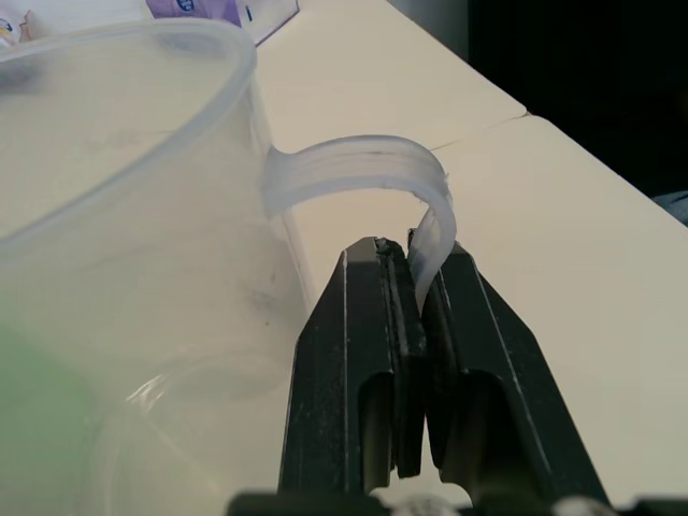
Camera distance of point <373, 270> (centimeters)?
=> 7.0 cm.
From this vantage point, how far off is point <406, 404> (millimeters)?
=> 61 mm.
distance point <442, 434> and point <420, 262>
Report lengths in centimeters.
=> 2.7 cm.
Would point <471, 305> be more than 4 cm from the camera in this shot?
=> Yes.
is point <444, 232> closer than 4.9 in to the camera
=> Yes.
